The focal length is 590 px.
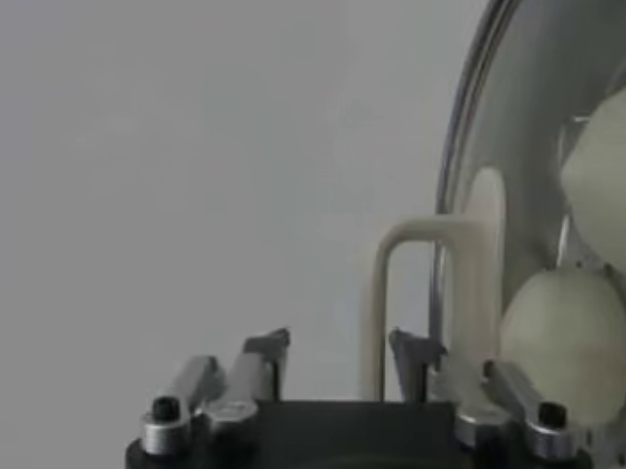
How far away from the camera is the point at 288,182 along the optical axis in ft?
1.73

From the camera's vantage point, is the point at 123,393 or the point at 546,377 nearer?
the point at 546,377

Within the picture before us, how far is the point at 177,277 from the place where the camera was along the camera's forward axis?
52.6 cm

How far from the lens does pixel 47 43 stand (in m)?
0.52

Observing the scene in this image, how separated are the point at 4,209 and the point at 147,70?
0.587 feet

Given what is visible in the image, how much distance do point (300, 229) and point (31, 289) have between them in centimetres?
24.6

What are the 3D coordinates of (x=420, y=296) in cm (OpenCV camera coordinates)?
(9.8, 5.6, 53.8)

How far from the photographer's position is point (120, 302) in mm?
526

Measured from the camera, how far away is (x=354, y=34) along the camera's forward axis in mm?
524

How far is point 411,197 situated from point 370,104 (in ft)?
0.30

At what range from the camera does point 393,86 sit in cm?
52.6

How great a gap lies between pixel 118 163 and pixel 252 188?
122 millimetres

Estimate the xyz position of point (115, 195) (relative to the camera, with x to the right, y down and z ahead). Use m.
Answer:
(-0.177, -0.035, 0.525)

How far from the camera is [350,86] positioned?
526 millimetres

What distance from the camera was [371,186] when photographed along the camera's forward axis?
528 millimetres

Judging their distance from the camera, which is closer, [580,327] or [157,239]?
[580,327]

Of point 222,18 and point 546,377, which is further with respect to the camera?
point 222,18

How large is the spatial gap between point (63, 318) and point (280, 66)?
29.6cm

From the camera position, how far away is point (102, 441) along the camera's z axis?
20.73 inches

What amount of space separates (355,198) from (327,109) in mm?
84

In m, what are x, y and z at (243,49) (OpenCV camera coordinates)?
(-0.063, -0.168, 0.524)
